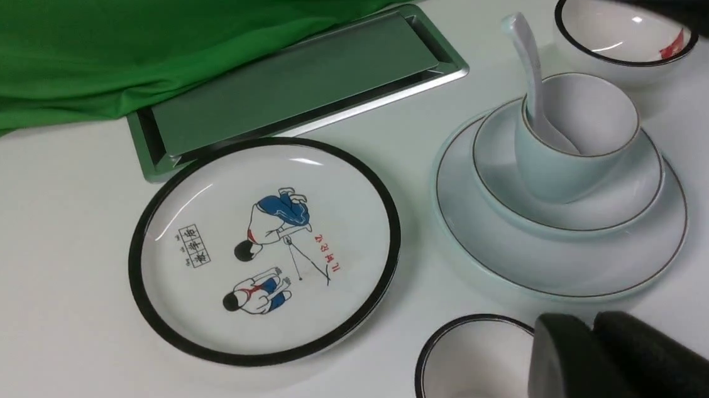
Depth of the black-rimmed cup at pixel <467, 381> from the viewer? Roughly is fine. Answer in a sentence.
That's 32cm.

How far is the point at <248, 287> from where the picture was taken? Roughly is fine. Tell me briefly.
Around 40cm.

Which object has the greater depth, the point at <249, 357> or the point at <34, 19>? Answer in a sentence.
My answer is the point at <34, 19>.

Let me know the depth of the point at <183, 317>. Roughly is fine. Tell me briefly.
Approximately 39cm.

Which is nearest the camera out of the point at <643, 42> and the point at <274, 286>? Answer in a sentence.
The point at <274, 286> is closer to the camera.

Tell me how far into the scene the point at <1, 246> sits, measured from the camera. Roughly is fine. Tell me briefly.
Looks like 44cm.

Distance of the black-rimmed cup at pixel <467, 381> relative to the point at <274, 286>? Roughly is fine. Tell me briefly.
Just about 15cm.

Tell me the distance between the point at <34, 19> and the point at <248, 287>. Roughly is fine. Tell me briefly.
27cm

